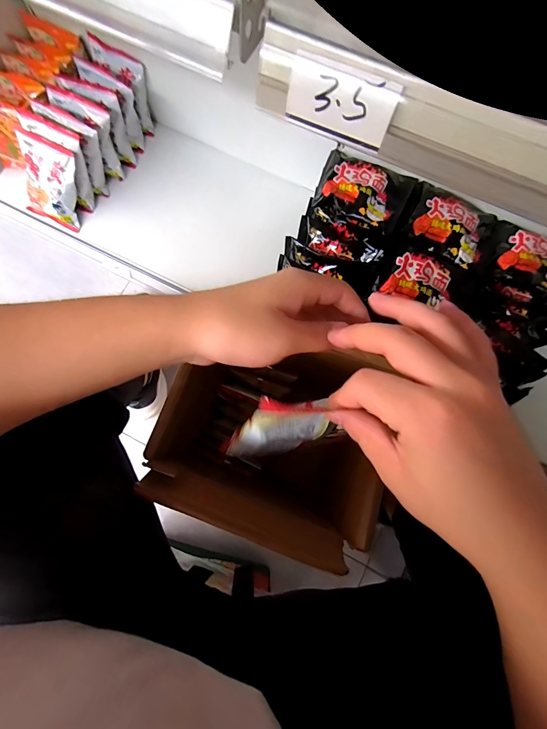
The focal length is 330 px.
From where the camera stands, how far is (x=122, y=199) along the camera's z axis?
0.755 m

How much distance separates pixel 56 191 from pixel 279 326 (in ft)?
2.300

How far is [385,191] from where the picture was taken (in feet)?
1.875

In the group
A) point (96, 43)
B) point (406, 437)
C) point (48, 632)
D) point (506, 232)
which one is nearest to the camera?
point (406, 437)

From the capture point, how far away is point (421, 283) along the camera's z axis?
21.06 inches

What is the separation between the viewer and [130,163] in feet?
2.416

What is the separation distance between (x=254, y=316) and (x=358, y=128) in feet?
0.463

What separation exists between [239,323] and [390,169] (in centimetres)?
54.6

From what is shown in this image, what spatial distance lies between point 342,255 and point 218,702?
60.8 centimetres

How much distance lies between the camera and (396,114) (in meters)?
0.202

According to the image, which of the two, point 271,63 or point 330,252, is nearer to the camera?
point 271,63

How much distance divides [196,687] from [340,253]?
1.992 ft

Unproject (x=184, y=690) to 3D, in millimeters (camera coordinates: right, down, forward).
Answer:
(-73, 266, 267)

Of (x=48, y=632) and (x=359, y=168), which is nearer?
(x=48, y=632)

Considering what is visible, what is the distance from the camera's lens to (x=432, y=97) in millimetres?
194

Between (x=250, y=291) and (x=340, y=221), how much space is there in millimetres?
461

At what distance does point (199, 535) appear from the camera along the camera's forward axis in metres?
0.714

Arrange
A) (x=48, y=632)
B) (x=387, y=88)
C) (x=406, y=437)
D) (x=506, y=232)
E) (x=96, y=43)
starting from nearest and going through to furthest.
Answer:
(x=406, y=437), (x=387, y=88), (x=48, y=632), (x=506, y=232), (x=96, y=43)

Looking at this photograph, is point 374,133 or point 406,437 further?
point 374,133

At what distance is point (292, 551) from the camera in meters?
0.369

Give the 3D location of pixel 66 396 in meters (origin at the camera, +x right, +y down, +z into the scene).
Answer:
(-0.139, 0.022, 0.220)

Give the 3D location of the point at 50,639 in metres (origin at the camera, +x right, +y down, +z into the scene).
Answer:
(-0.174, 0.215, 0.255)

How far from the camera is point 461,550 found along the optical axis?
0.567 feet
